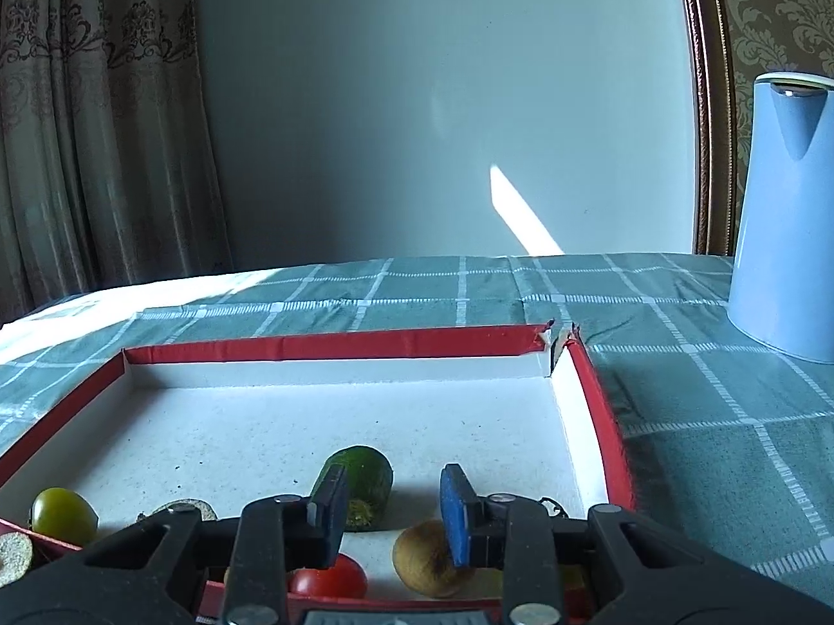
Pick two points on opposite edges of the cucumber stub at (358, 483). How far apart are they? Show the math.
Real size ≈ 3.3 cm
Edges: (337, 452), (382, 518)
Size in the image = √((382 - 337)² + (518 - 452)²) = 80 px
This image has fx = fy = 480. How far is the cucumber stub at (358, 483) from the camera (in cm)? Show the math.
Distance from the camera = focal length · real size / size in the image = 480 · 3.3 / 80 = 19.8 cm
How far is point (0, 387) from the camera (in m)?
0.361
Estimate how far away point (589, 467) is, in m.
0.201
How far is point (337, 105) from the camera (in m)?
1.009
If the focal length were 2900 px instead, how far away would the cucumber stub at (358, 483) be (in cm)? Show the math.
Distance from the camera = focal length · real size / size in the image = 2900 · 3.3 / 80 = 119.6 cm
